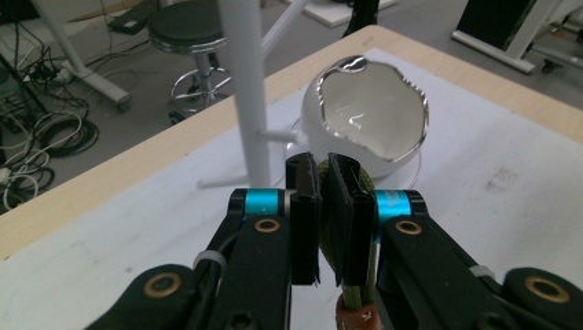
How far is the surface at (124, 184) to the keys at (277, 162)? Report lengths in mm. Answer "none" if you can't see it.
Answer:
none
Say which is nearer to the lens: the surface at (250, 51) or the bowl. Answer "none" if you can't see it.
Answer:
The surface at (250, 51).
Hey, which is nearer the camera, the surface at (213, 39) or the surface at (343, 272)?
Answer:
The surface at (343, 272).
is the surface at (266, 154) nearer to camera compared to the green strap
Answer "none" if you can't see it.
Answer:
No.
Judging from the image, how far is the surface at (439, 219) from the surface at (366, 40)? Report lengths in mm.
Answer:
421 millimeters.
